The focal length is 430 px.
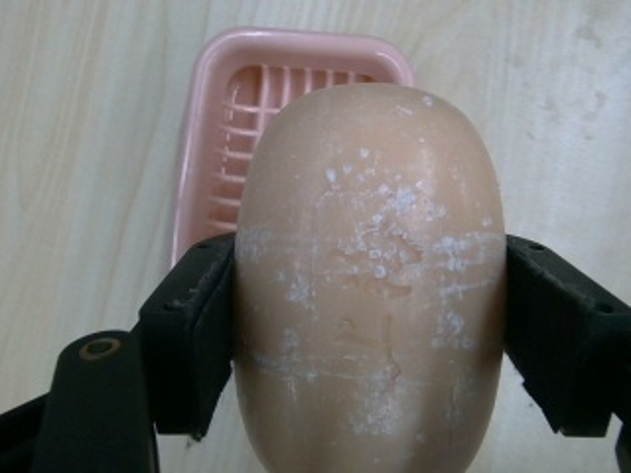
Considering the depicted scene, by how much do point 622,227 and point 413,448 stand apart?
6.18 inches

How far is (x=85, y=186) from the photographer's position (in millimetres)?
202

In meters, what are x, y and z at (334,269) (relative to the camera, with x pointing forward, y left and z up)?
(0.073, -0.003, -0.006)

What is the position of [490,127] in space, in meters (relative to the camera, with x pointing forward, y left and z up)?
(0.183, -0.076, 0.047)

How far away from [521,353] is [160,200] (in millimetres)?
166

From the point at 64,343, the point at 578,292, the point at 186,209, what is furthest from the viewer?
the point at 64,343

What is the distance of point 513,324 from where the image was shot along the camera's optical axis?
0.085 metres

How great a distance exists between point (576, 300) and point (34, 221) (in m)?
0.224

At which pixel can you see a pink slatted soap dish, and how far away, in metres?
(235, 109), 0.174 metres

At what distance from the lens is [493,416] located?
0.588ft

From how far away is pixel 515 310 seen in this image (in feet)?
0.277

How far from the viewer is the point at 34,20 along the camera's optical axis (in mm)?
207

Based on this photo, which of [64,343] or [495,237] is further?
[64,343]

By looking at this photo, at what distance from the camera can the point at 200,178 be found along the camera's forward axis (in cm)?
16.8

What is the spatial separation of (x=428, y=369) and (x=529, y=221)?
131 mm

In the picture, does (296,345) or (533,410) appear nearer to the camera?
(296,345)

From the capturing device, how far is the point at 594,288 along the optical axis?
7.1 centimetres

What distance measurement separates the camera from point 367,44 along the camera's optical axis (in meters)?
0.155
